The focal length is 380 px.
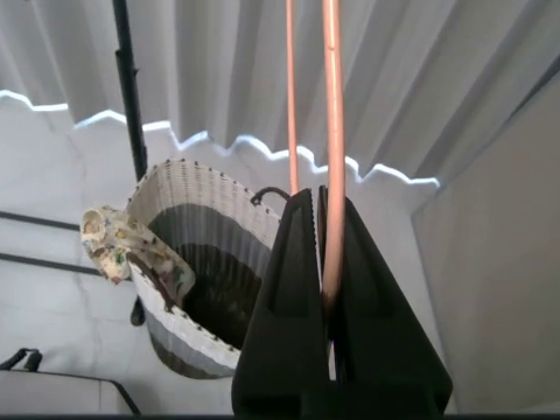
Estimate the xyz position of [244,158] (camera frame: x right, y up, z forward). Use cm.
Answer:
(-15.1, 22.0, 160.2)

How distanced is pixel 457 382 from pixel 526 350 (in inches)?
10.51

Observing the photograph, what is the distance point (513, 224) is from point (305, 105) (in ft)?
2.669

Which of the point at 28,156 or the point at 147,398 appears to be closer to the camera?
the point at 147,398

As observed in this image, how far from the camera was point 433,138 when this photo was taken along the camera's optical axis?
152.1 cm

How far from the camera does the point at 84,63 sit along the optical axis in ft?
4.545

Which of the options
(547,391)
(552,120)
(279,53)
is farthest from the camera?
(279,53)

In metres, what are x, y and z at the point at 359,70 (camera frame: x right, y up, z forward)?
(0.278, 0.486, 1.306)

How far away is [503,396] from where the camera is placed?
989 millimetres

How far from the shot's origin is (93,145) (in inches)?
58.50

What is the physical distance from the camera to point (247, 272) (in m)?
1.118

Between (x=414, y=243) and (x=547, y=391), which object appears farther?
(x=414, y=243)

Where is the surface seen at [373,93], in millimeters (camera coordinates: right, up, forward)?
(348, 430, 1390)

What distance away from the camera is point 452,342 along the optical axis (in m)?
1.213

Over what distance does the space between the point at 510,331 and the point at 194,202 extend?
0.937 m

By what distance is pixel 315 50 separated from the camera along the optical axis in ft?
4.131

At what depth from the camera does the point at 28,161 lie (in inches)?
54.64

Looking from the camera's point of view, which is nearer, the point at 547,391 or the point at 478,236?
the point at 547,391

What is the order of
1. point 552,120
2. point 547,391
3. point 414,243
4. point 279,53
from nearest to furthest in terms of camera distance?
point 547,391 → point 552,120 → point 279,53 → point 414,243

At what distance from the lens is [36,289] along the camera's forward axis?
1119 millimetres

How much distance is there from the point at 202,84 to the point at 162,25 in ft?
0.771

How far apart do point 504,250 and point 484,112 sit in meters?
0.596

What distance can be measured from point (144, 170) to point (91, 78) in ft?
2.665
